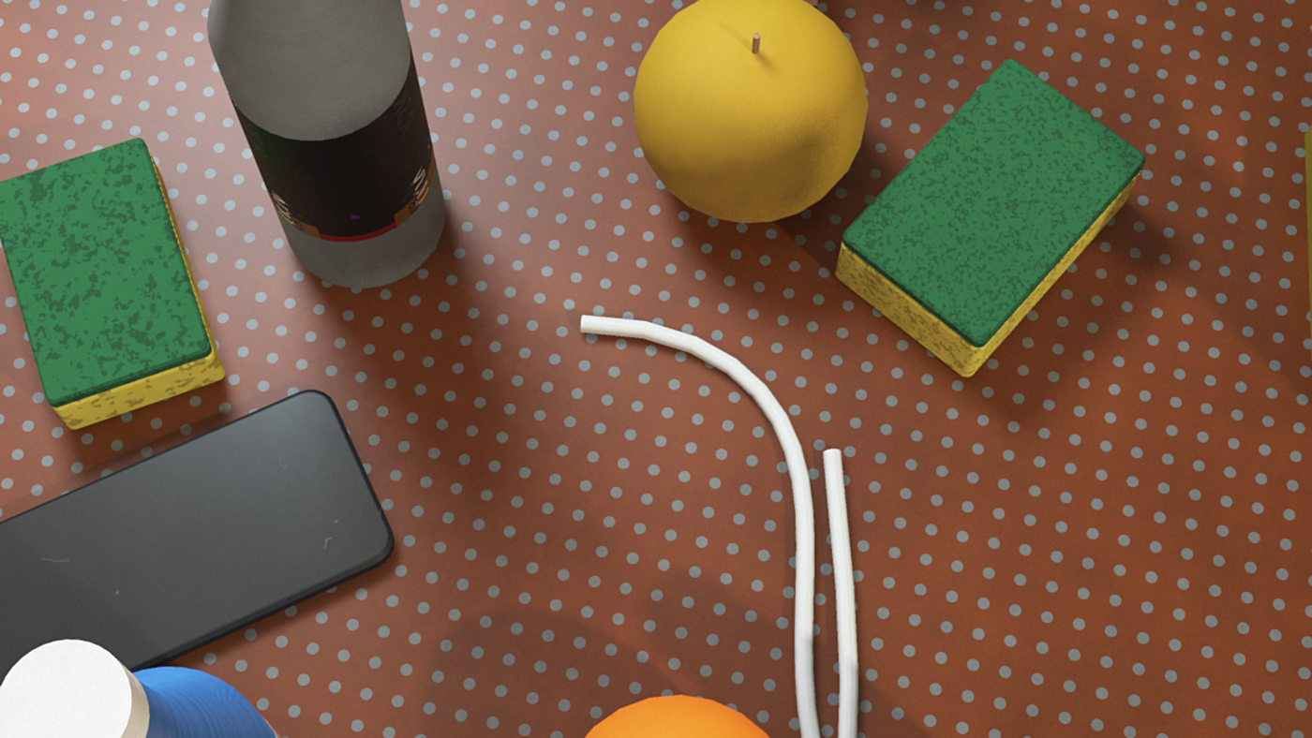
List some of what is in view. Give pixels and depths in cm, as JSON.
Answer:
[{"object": "sponge", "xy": [988, 216], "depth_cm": 70.1}]

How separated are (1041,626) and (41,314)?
0.363 m

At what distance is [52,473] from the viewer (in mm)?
702

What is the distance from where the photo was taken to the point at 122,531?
68.6cm

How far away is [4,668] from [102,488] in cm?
6.9

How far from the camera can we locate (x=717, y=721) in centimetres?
61.0

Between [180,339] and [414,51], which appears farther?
[414,51]

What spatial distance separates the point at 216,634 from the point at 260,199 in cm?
16.8

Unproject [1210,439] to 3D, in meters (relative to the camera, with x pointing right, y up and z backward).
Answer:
(0.198, -0.025, -0.708)

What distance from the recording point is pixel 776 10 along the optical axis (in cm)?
68.6

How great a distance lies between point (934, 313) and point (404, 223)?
18.8 centimetres

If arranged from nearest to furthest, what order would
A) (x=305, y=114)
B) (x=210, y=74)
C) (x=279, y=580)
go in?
(x=305, y=114) < (x=279, y=580) < (x=210, y=74)

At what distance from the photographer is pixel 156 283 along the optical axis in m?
0.696

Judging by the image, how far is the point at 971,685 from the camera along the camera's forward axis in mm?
675

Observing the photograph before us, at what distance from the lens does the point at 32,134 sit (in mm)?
751

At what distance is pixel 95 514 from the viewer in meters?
0.688

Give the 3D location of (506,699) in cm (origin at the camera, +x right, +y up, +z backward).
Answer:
(-5.1, -11.2, -67.3)

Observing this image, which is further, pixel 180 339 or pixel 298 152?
pixel 180 339
